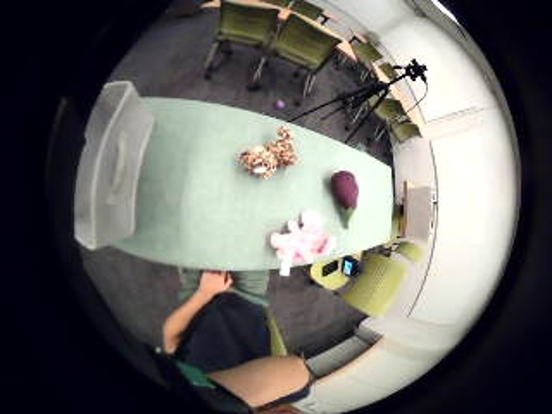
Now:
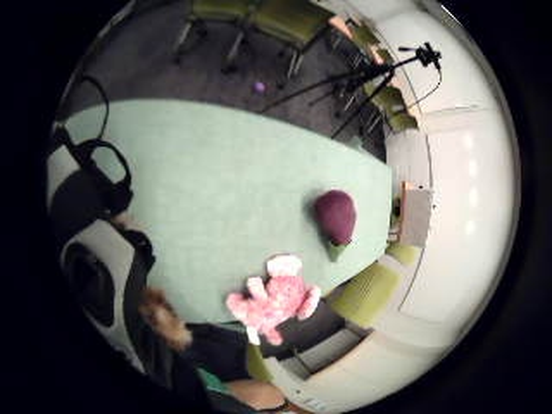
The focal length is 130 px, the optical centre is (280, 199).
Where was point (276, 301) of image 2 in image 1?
[310, 232]
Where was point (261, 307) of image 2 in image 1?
[300, 236]
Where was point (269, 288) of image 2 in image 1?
[305, 226]
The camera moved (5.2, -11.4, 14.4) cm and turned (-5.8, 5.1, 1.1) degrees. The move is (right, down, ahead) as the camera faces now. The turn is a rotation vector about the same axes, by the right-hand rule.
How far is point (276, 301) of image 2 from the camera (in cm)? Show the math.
Same point in image 1: (310, 232)
Lens distortion: too large to triangulate
Depth ≈ 17.4 cm
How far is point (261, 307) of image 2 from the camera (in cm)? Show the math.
Same point in image 1: (300, 236)
Lens distortion: too large to triangulate
Depth ≈ 16.3 cm
